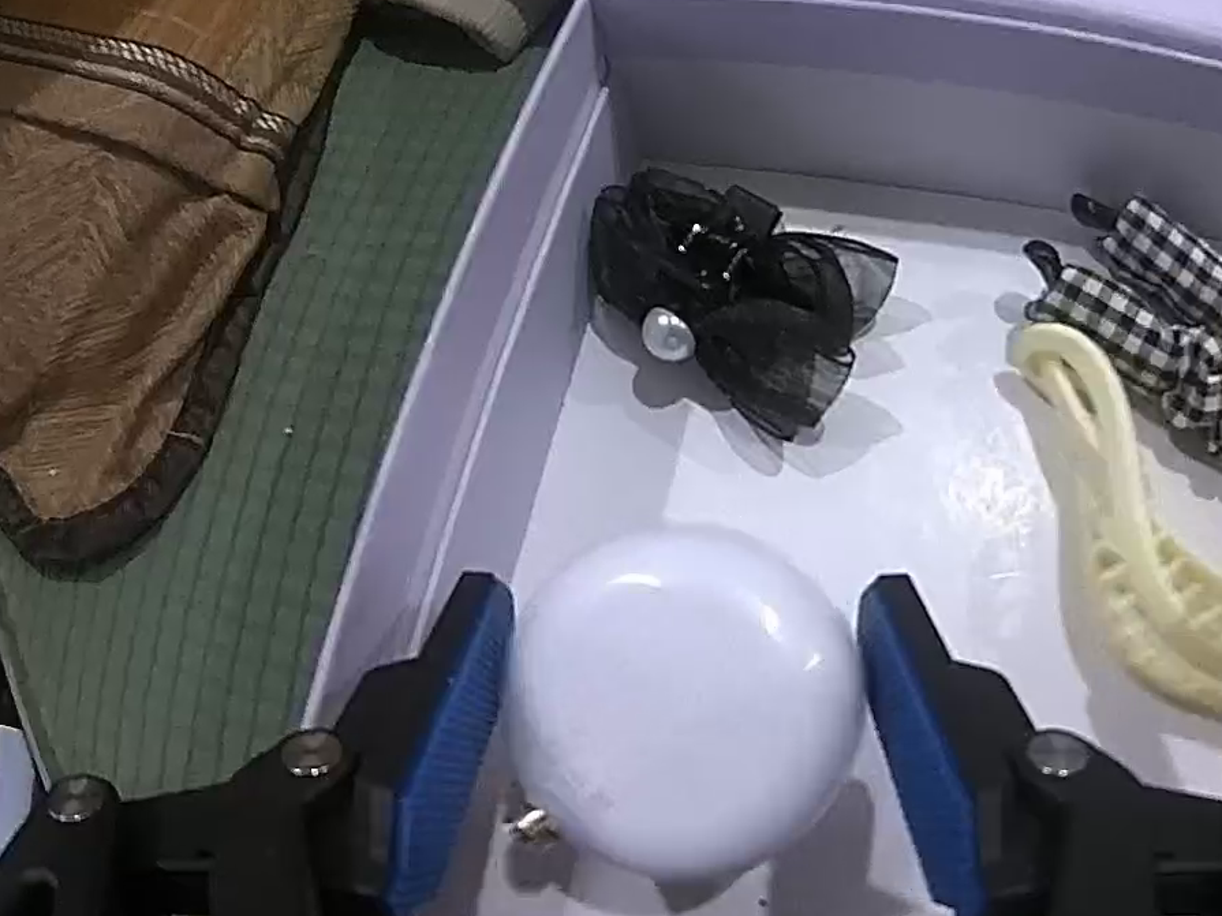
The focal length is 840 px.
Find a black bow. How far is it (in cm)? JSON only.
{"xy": [744, 311], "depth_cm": 17.2}
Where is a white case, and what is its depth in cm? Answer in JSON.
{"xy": [686, 700], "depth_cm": 9.5}
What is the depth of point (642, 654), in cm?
9.7
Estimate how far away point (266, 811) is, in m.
0.064
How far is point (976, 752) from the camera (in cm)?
7.6
